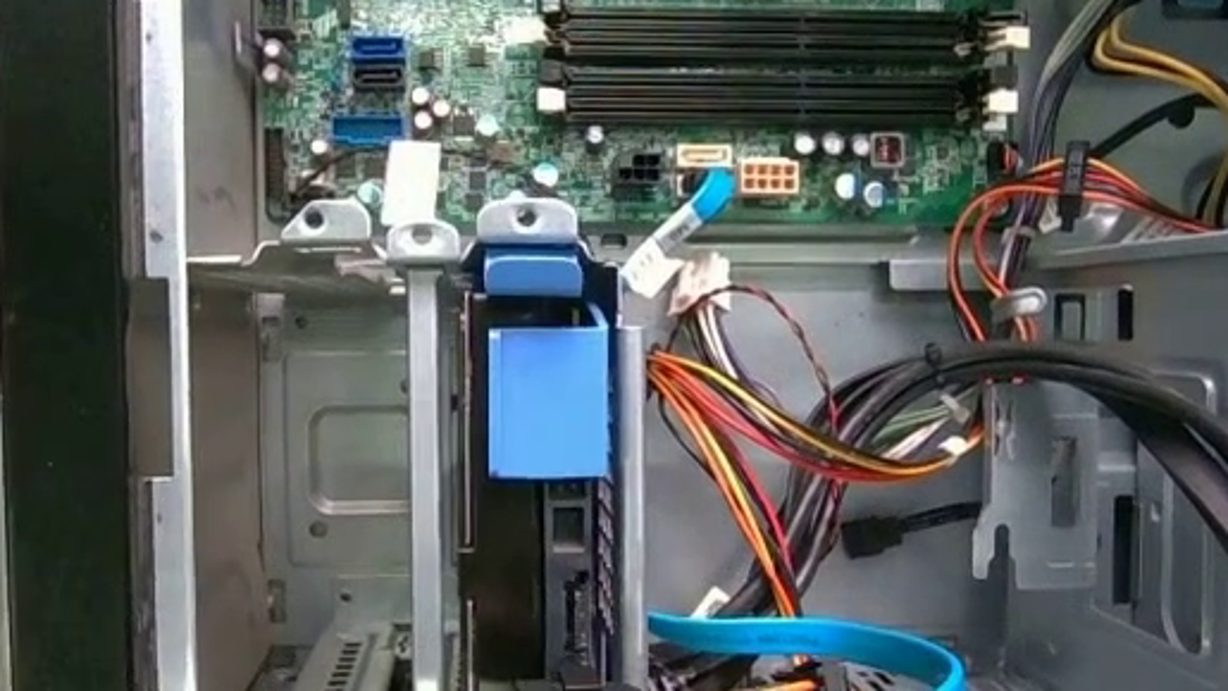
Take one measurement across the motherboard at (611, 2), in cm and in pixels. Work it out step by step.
Physical span: about 24.3 cm
Endpoints: (261, 2), (1014, 2)
Span in the image = 1014 - 261 = 753 px
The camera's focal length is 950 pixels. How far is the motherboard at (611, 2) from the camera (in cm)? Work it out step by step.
Distance from the camera = focal length * physical span / span in the image = 950 * 24.3 / 753 = 30.7 cm
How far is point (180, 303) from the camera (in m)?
0.152
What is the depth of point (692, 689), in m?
0.255
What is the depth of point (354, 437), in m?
0.318
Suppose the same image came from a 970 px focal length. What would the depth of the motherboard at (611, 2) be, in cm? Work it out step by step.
Distance from the camera = focal length * physical span / span in the image = 970 * 24.3 / 753 = 31.3 cm
